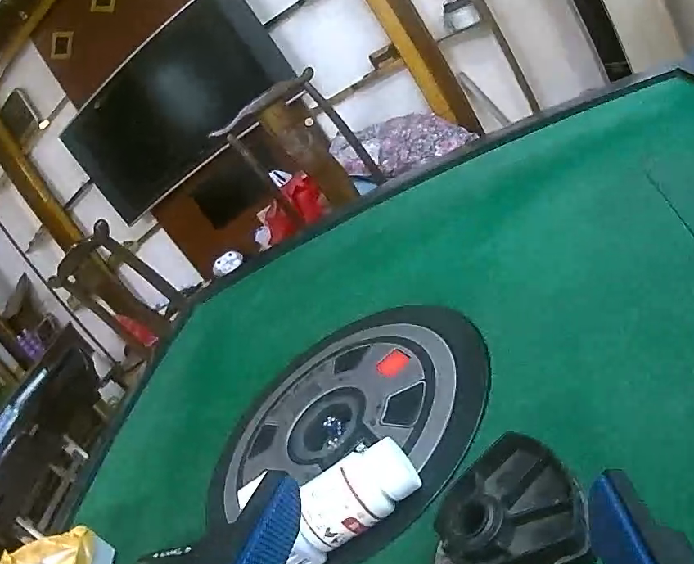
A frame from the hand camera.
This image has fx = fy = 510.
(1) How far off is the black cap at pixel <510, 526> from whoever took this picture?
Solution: The black cap at pixel <510, 526> sits about 16.3 centimeters away.
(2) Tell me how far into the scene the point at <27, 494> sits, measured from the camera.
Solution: Looks like 140.0 centimeters.
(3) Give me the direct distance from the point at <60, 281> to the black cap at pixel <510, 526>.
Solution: ~135.1 centimeters
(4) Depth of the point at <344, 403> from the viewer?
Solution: 33.4 centimeters or so.
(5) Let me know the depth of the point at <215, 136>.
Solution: Estimated at 143.0 centimeters.
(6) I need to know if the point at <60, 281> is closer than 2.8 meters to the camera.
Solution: yep
